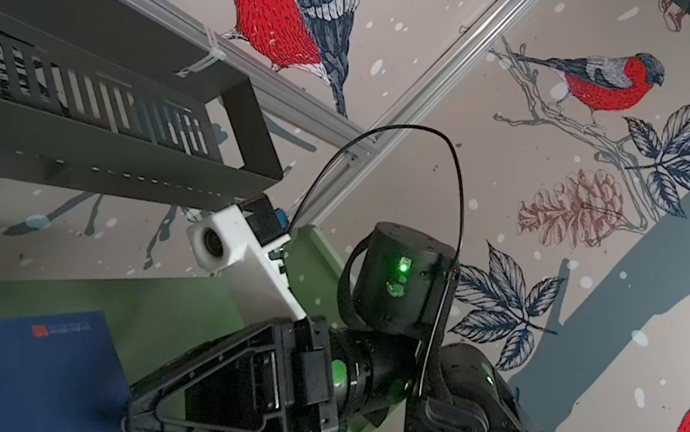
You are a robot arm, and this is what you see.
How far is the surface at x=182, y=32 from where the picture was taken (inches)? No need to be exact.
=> 20 in
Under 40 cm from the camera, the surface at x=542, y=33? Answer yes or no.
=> no
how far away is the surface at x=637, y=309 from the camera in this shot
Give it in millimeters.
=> 756 mm
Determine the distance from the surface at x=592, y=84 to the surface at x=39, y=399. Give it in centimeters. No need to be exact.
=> 79 cm
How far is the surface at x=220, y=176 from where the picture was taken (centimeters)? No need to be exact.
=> 49 cm
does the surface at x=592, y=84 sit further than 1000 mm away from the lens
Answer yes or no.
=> no
